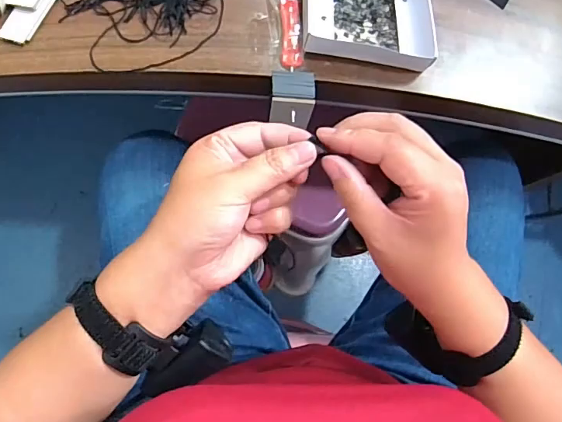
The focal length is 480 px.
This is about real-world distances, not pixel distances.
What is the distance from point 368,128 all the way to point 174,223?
0.123 meters

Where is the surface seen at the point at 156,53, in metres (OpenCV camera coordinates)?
(-0.094, -0.127, 0.358)

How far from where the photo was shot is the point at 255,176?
0.269 metres

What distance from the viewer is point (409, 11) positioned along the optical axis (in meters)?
0.381

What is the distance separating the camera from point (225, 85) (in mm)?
367

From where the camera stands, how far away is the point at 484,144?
506 mm

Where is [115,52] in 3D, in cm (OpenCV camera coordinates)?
(-12.7, -13.0, 35.6)

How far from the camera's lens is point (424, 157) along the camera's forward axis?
10.15 inches

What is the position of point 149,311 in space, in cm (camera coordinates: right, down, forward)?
(-7.8, 6.1, 27.7)

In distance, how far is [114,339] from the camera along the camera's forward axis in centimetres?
27.5

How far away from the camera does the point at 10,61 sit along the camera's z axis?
0.348 metres

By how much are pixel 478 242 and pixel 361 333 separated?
16.9cm

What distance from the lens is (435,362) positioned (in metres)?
0.339

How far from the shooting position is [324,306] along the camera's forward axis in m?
1.094
